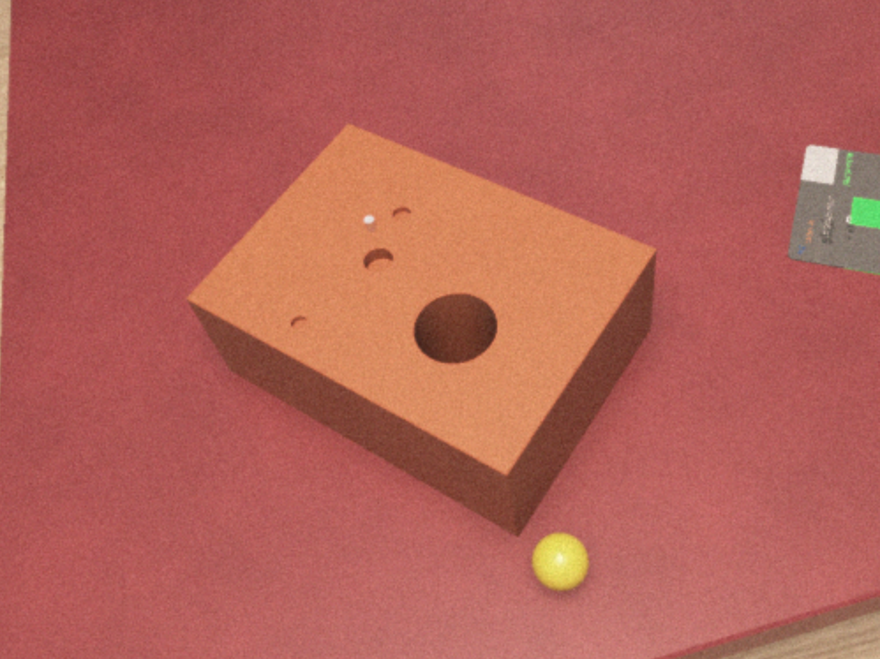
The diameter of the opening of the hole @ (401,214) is 1.0 centimetres.
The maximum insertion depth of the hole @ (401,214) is 0.4 centimetres.
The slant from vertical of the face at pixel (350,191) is 90 degrees.
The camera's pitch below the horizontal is 56 degrees.
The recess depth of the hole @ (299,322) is 0.3 centimetres.
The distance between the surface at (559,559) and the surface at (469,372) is 9.0 centimetres.
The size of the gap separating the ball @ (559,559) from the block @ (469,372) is 1.3 centimetres.
